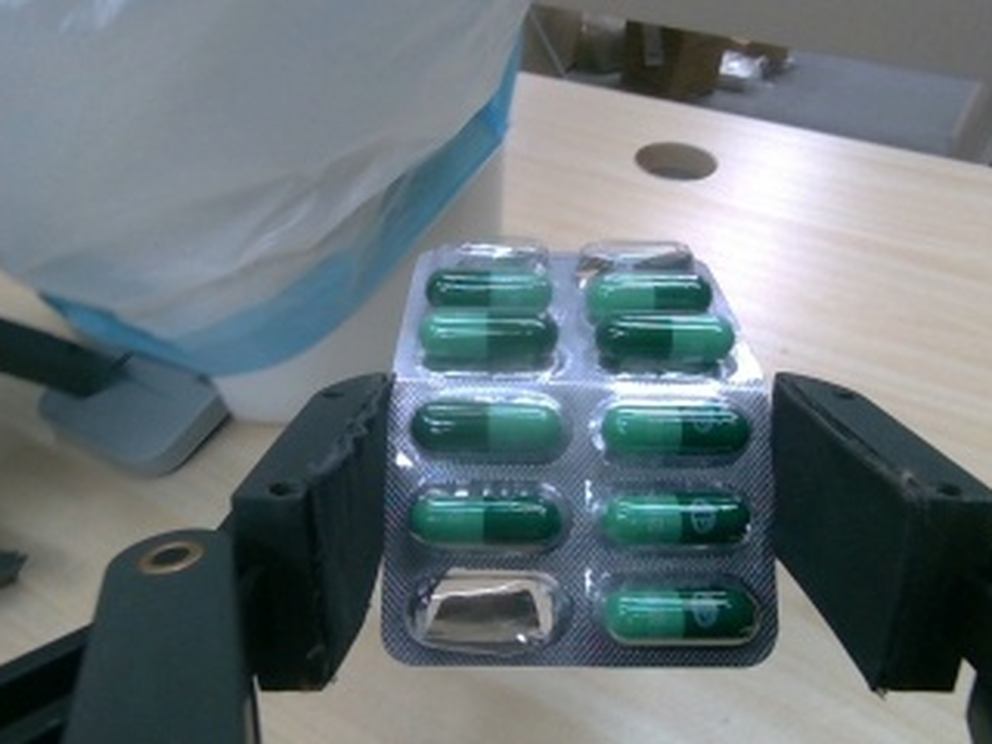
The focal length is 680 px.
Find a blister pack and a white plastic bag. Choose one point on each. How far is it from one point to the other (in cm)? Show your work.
Blister pack: at (578, 478), depth ≈ 9.7 cm
White plastic bag: at (190, 156), depth ≈ 15.8 cm
Offset in the image plane ≈ 10.8 cm
Depth offset = 15.8 - 9.7 = 6.1 cm
Distance = sqrt(offset in the image plane^2 + depth offset^2) = sqrt(10.8^2 + 6.1^2) = 12.4 cm
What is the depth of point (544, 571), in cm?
9.4
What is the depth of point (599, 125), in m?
0.441
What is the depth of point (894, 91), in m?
2.000
